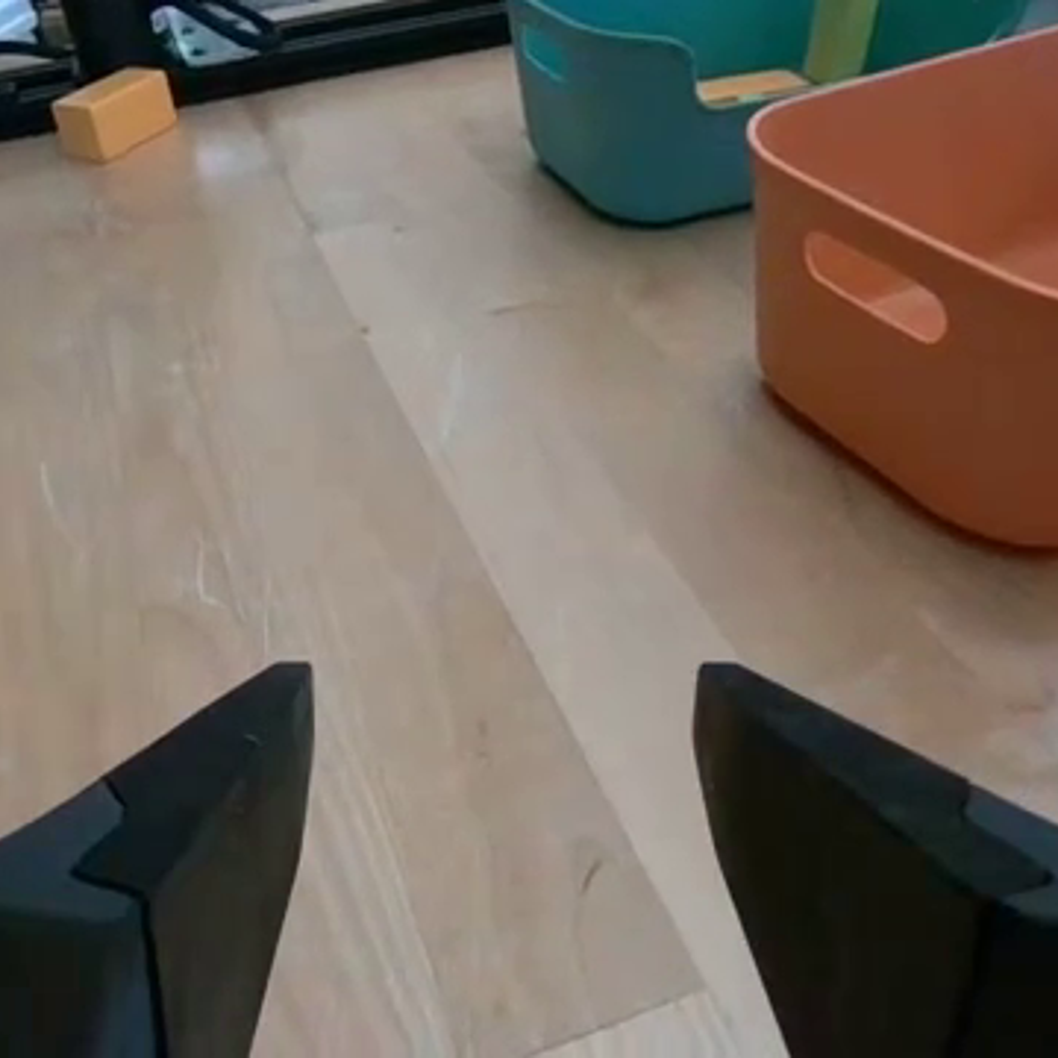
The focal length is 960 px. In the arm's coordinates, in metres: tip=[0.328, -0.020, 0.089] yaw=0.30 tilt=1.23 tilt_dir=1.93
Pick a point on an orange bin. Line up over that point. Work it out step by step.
Orange bin: pixel (1050, 207)
Spot straight below the gripper: (551, 1040)
Error right in the picture ≈ 0.210 m
Error up in the picture ≈ 0.270 m
Picture right, in the arm's axes = (cos(yaw), sin(yaw)) = (cos(0.30), sin(0.30)) = (0.955, 0.296)
Picture up, in the arm's axes = (-sin(yaw), cos(yaw)) = (-0.296, 0.955)
Move = error right · picture right + error up · picture up = 0.210 · (0.955, 0.296) + 0.270 · (-0.296, 0.955) = (0.121, 0.320) m
New position = tip + move = (0.328, -0.020) + (0.121, 0.320) = (0.449, 0.300) m
Distance to move = √(0.121² + 0.320²) = 0.342 m
Lined up already (within 0.02 m)? 0.342 ≥ 0.02, so no
